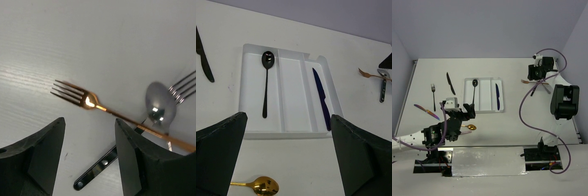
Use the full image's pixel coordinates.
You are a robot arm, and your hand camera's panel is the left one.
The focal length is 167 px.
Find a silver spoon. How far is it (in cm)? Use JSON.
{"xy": [161, 106], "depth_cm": 20.9}
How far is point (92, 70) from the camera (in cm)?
21.5
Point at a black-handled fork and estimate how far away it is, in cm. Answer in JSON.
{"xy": [100, 167], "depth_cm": 21.7}
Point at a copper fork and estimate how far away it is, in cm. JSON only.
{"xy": [83, 100], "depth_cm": 21.8}
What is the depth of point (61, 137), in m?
0.137
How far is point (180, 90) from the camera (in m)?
0.208
